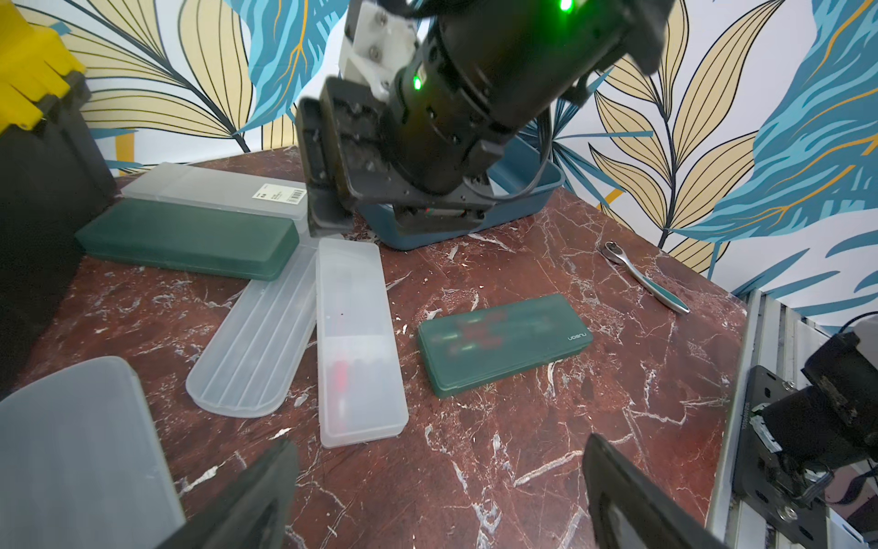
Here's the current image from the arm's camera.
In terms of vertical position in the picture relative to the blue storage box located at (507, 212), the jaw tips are further down.
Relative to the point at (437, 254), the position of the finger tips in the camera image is lower.
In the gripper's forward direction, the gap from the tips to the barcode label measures 32.2 centimeters.
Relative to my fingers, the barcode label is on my left.
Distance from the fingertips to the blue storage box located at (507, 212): 43.8 centimeters.
